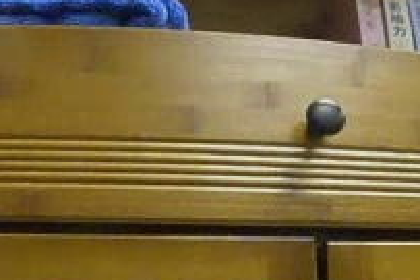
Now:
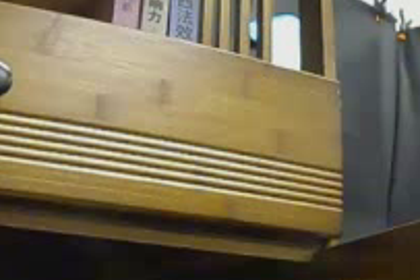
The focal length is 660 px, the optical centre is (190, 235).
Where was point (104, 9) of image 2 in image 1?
[346, 29]
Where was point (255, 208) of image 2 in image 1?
out of view
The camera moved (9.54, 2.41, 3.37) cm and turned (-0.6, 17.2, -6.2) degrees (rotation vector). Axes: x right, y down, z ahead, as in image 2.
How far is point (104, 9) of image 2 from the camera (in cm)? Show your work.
Match in image 1: (346, 29)
Lens distortion: too large to triangulate
Depth by eye ≈ 81.1 cm
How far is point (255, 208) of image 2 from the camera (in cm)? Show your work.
Match in image 1: out of view, so can't triangulate
Depth by eye ≈ 48.1 cm
